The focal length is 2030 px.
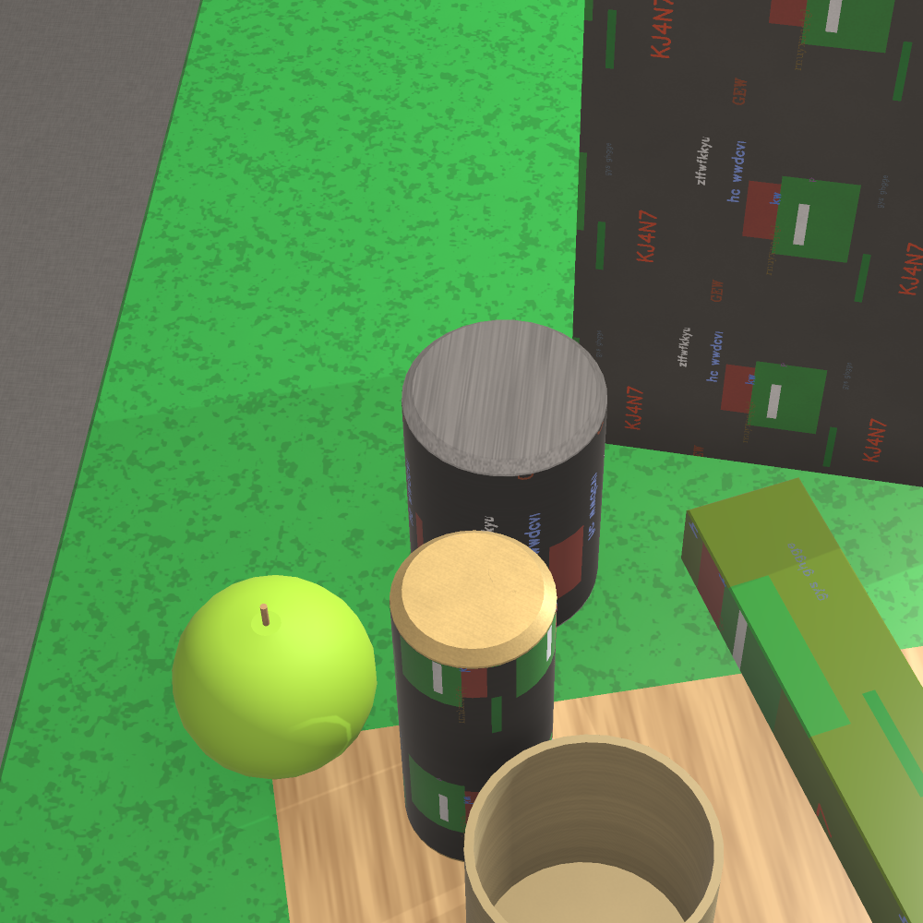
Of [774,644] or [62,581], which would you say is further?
[62,581]

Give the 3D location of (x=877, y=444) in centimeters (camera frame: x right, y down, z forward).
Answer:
(16.8, -0.7, 81.9)

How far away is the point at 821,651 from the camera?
0.74 m

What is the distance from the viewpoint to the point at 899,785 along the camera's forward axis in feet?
2.32

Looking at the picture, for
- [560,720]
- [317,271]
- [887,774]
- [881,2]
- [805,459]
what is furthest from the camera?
[317,271]

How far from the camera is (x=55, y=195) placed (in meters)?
2.02

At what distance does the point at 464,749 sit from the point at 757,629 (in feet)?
0.47

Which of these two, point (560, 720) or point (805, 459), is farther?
point (805, 459)

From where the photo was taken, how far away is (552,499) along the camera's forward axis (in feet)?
2.38

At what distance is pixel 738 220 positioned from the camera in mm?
740

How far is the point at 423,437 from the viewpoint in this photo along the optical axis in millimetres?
716

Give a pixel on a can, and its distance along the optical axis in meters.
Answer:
[469, 672], 0.628 meters

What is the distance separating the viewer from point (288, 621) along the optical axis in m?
0.71

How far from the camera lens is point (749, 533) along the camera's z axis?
2.555 ft

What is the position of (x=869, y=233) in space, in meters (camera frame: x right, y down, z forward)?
(0.147, -0.082, 0.733)

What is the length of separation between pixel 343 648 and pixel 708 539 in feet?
0.50

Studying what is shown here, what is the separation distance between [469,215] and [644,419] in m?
0.16

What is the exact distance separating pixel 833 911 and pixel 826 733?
6.2cm
